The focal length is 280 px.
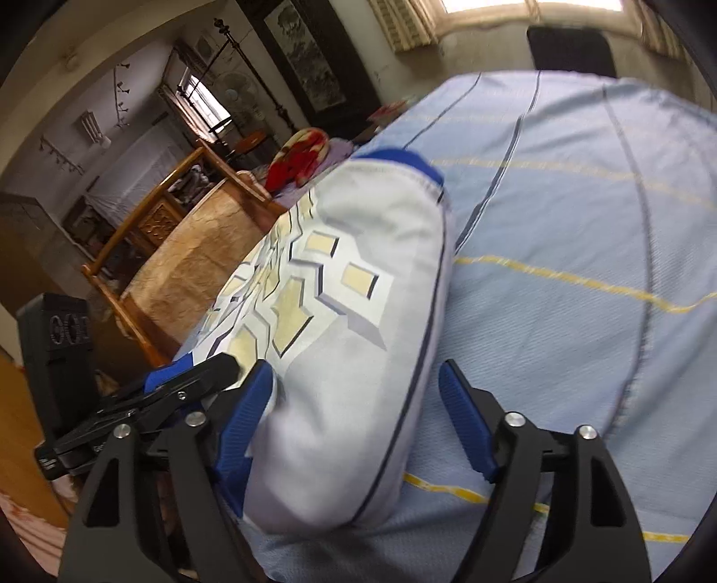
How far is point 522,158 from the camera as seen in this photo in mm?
244

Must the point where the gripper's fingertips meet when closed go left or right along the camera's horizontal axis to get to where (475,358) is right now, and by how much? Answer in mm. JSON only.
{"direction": "right", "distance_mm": 67}

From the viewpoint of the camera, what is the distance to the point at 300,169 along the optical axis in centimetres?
136.7

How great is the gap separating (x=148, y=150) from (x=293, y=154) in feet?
12.157

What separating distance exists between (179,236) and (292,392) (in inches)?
28.98

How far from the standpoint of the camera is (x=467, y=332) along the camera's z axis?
15.7cm

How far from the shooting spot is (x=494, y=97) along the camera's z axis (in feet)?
1.297

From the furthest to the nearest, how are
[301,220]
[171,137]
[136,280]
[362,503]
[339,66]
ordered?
[171,137]
[339,66]
[136,280]
[301,220]
[362,503]

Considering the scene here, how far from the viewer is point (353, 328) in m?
0.120

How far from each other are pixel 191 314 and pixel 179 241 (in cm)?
20.6

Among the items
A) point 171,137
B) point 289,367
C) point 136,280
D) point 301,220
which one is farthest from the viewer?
point 171,137

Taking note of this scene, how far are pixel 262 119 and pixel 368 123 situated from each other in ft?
3.930

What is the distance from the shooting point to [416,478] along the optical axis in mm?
117

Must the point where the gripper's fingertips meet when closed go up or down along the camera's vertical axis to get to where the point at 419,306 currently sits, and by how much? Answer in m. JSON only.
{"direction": "up", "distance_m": 0.032}

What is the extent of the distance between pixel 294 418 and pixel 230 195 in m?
0.777

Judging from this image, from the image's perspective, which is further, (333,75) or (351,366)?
(333,75)

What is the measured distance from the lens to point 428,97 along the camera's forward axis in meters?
0.497

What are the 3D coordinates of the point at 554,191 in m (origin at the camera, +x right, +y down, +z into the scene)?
(0.179, -0.093, 0.188)

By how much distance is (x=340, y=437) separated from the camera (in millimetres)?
93

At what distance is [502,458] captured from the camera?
60 millimetres

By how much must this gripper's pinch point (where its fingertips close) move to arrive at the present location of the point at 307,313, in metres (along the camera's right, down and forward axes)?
(-0.024, -0.027, 0.004)

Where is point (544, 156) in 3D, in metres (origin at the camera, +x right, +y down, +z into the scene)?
(0.210, -0.153, 0.224)

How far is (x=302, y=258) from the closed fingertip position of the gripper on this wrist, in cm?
7.4

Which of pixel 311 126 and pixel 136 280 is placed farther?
pixel 311 126

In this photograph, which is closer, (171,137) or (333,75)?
(333,75)

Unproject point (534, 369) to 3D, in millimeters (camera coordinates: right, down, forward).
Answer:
(98, 41, 124)

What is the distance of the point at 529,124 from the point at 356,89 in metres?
1.513
